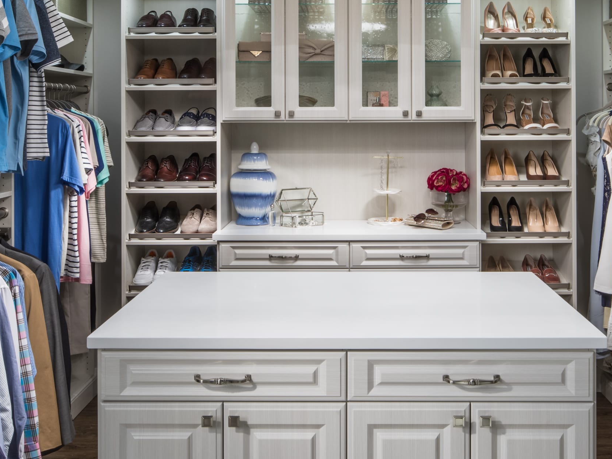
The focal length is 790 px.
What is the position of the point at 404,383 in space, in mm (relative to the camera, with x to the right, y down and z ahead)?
(221, 345, 1752)

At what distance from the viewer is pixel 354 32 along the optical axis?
3835 millimetres

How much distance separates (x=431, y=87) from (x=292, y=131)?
0.81 metres

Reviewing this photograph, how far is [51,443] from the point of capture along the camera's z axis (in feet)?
9.38

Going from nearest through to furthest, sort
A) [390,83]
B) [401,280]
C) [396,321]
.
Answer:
1. [396,321]
2. [401,280]
3. [390,83]

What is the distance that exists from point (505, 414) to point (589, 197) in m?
2.80

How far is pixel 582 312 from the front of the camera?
167 inches

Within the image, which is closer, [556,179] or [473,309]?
[473,309]

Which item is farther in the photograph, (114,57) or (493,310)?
(114,57)

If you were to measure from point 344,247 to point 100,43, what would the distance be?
1754mm

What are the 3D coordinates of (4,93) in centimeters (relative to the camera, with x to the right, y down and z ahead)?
(-98, -45, 265)

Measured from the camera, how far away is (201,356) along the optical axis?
5.82ft

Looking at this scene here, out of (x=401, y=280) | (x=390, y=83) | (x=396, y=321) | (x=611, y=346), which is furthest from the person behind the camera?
(x=390, y=83)

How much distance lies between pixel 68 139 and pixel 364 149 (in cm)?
158

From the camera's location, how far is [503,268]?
3981 mm

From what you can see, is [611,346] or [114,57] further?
[114,57]

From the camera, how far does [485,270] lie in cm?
400

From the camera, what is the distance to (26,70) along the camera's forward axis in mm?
2824

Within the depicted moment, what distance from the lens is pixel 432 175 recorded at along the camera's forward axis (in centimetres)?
401

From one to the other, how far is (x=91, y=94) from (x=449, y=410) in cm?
309

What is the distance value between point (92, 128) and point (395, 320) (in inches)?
88.7

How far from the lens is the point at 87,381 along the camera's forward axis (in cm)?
406

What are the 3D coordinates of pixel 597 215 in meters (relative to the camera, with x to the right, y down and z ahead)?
(1.33, -0.06, 3.55)
